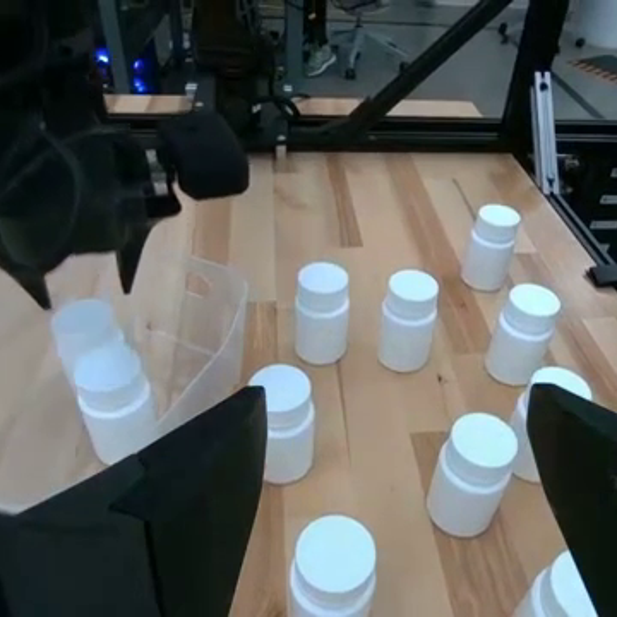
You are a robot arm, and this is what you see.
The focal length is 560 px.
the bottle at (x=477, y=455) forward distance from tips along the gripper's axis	149 millimetres
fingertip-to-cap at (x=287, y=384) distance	213 millimetres
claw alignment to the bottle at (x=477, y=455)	right: 53 millimetres, then down: 111 millimetres
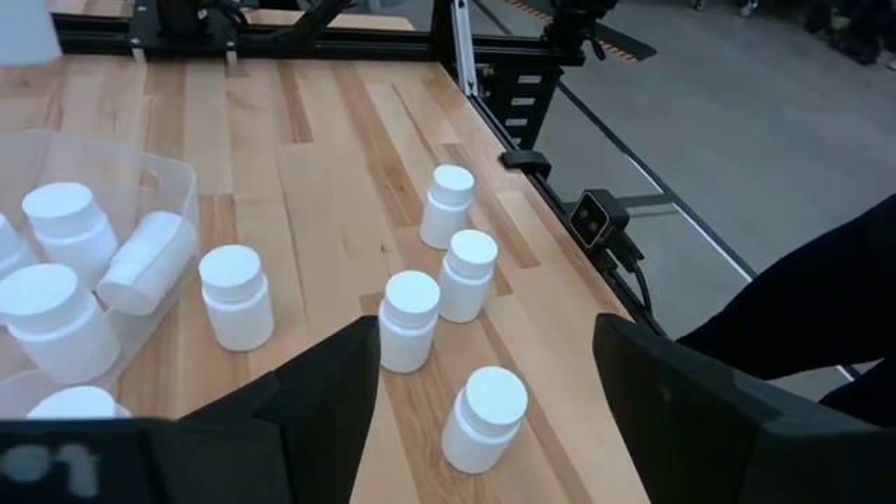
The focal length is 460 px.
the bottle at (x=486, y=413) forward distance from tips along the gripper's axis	104 millimetres
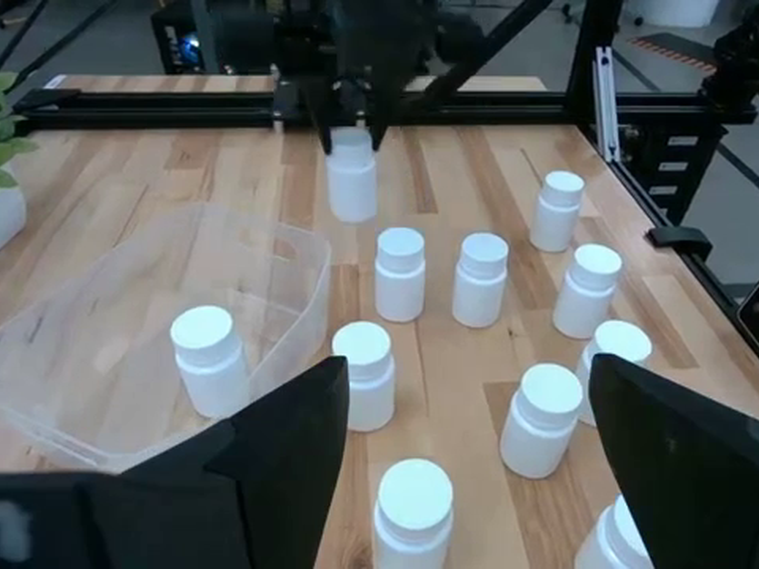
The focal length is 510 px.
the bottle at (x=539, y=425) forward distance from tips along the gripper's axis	152 millimetres
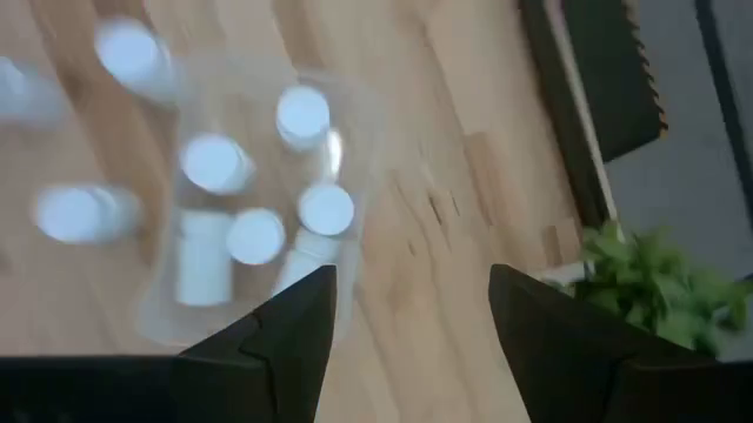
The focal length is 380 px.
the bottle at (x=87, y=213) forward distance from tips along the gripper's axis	130 millimetres
